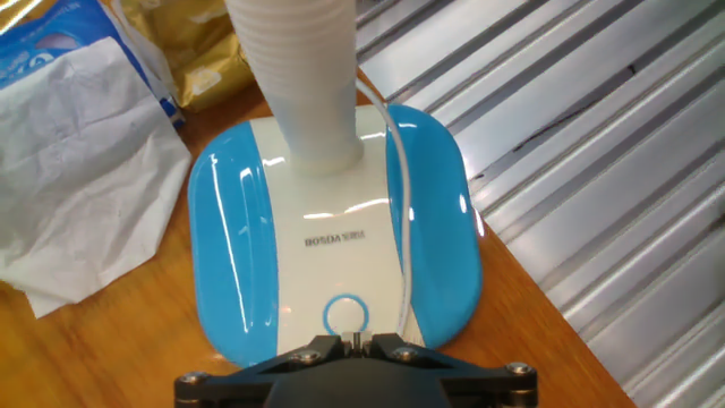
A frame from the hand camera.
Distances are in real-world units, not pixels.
distance point (23, 84) and point (519, 27) Answer: ~0.347 meters
Point (519, 27) or point (233, 295): which one is farther away from the camera? Answer: point (519, 27)
From the camera, how far is point (41, 224)? Answer: ~0.353 meters
Which is at a greater distance from the camera, point (23, 84) or point (368, 49)? Answer: point (368, 49)
Taking depth into account, what's the distance between point (41, 224) and point (368, 49)? Answer: ~0.263 meters
At what distance from the camera does point (610, 269) appear? Answer: ~0.381 meters
what's the real distance point (610, 269) to point (369, 375) Answer: ~0.326 meters
